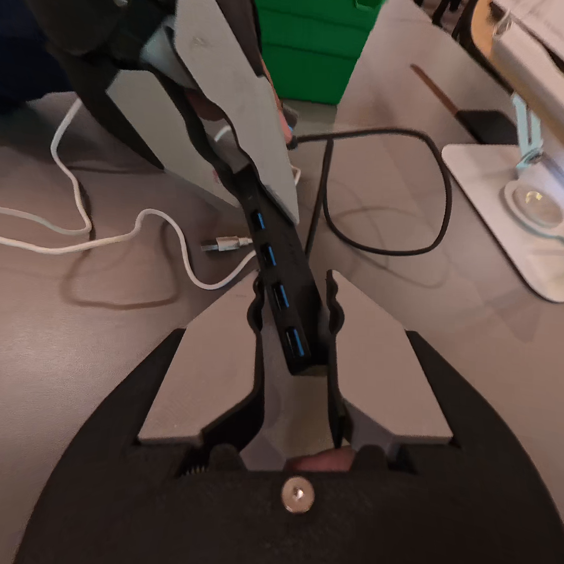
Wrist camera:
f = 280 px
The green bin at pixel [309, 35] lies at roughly 29 centimetres from the camera.
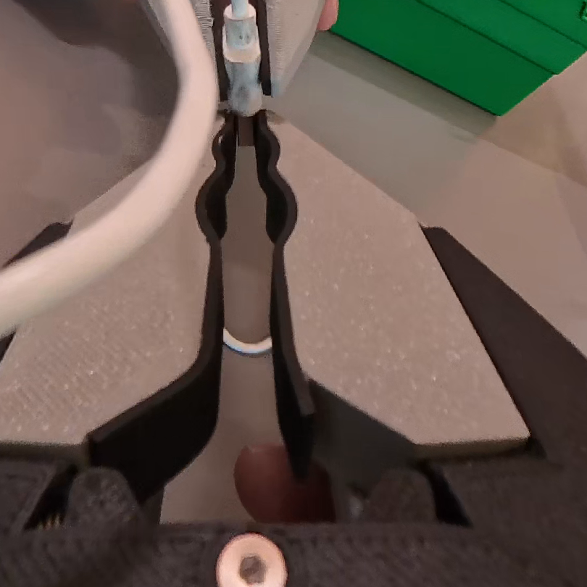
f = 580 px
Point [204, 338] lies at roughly 8 centimetres from the camera.
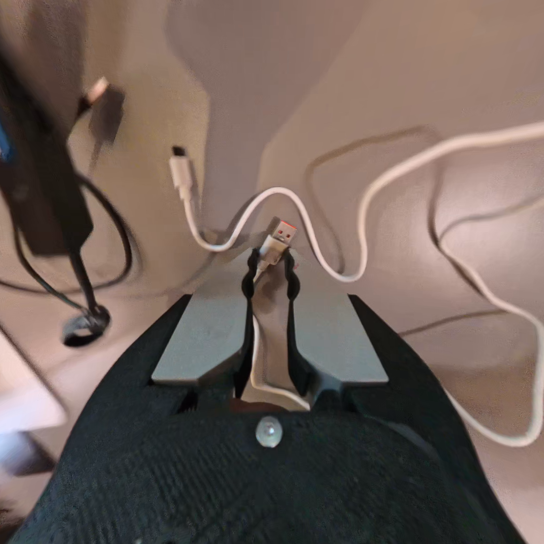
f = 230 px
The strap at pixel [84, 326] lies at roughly 13 centimetres from the camera.
